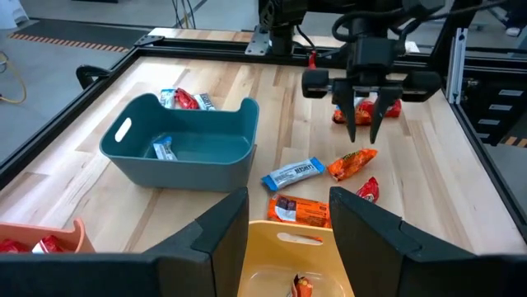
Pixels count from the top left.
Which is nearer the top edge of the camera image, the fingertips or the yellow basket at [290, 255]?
The fingertips are closer to the top edge than the yellow basket at [290, 255].

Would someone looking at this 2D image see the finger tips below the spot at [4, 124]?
Yes.

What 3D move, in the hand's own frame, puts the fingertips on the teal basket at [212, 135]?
It's 10.2 cm left, 7.7 cm down and 34.3 cm forward in the gripper's frame.

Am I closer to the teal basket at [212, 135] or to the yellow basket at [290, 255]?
It's the yellow basket that's closer.

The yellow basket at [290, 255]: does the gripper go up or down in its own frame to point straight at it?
You'd move down.

